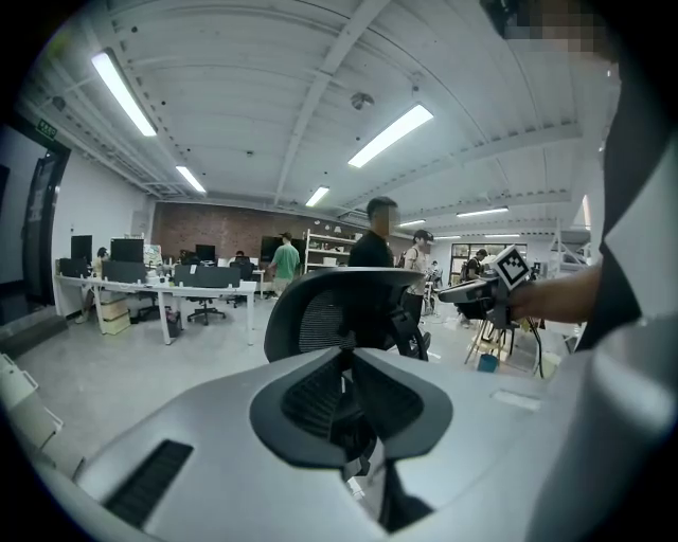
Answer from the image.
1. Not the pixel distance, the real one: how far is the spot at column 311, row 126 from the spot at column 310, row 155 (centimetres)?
around 68.6 centimetres
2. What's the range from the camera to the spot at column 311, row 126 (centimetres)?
around 169.3 centimetres
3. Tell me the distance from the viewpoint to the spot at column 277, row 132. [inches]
around 70.0 inches
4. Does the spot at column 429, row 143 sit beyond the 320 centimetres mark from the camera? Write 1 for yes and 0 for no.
0
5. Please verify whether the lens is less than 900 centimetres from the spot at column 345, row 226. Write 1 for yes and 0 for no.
1
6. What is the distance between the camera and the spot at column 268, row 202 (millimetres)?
around 4405 millimetres
